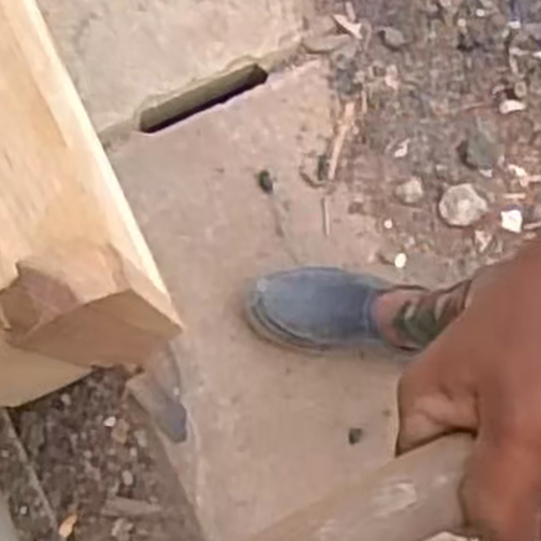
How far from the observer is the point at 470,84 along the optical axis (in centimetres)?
140.5

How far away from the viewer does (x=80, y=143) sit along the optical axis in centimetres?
128.8

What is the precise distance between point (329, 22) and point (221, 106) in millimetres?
194

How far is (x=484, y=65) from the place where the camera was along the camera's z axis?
1.407 metres

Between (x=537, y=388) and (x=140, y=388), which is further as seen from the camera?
(x=140, y=388)

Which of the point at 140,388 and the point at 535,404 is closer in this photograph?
the point at 535,404

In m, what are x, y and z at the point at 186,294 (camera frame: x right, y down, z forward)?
(-0.108, 0.030, 1.314)

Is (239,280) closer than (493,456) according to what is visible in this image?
No

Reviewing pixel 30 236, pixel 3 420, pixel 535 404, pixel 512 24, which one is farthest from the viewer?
pixel 512 24

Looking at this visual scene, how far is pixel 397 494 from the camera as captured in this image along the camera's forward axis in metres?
0.392

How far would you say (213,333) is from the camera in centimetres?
130.6

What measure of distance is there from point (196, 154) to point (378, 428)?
42.5cm

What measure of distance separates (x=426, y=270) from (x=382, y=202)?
108 mm

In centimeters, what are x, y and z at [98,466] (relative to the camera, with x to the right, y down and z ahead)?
(-21.6, 24.4, 127.6)

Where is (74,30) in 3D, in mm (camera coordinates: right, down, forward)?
(-262, -321, 1343)

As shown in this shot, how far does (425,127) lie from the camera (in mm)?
1399

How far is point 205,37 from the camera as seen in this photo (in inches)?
54.42

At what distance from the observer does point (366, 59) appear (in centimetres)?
140.4

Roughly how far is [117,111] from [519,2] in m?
0.575

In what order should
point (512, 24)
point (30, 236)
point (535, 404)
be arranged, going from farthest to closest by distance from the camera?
point (512, 24) > point (30, 236) > point (535, 404)

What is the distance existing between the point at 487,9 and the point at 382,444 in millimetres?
610

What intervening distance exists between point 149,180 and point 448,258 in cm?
40.7

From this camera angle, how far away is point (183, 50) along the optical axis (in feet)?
4.510
